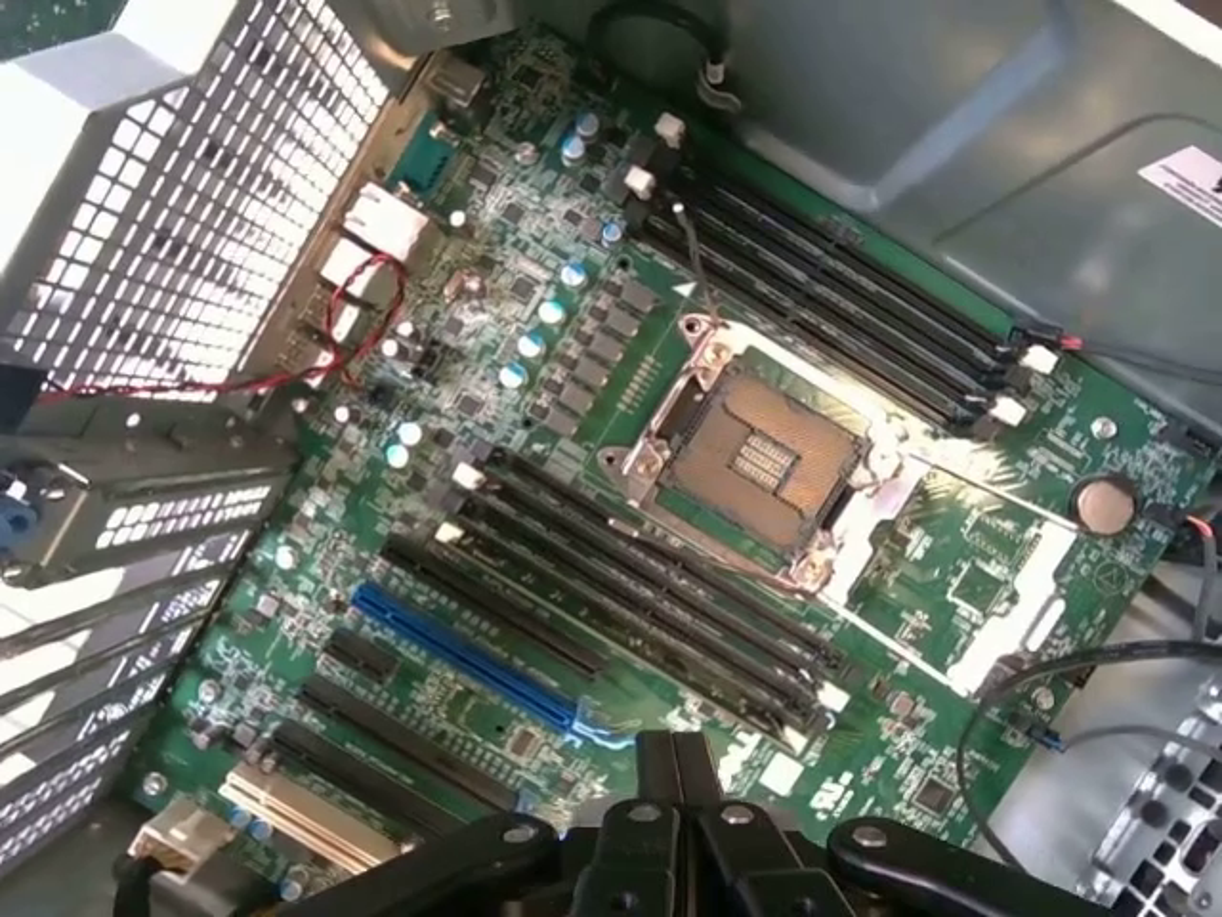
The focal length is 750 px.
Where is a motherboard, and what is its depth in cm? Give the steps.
Location: (680, 459)
Opposite edges: (313, 393), (958, 794)
Apparent size = sqrt((958 - 313)**2 + (794 - 393)**2) = 759 px
Real size ~ 28.0 cm
Distance from the camera = focal length * real size / apparent size = 750 * 28.0 / 759 = 27.7 cm
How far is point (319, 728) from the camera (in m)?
0.280
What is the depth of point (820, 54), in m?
0.198
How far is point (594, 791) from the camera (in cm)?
27.9
